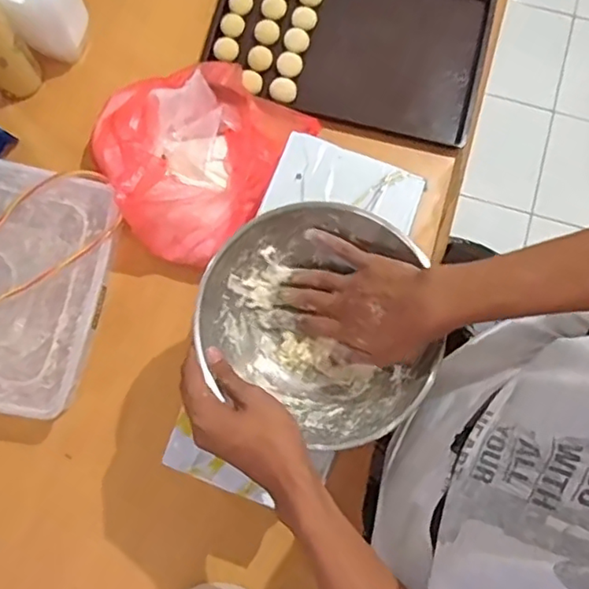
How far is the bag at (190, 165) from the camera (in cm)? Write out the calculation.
Endpoints: (240, 69), (124, 220)
Actual size ~ 23.3 cm
Size in pixels = sqrt((240 - 124)**2 + (220 - 69)**2) = 190 px
Focal length ~ 600 px
Distance = focal length * actual size / size in pixels = 600 * 23.3 / 190 = 73.6 cm
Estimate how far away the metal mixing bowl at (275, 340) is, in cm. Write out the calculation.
Endpoints: (192, 342), (444, 342)
Actual size ~ 23.9 cm
Size in pixels = 444 - 192 = 252 px
Distance = focal length * actual size / size in pixels = 600 * 23.9 / 252 = 56.9 cm
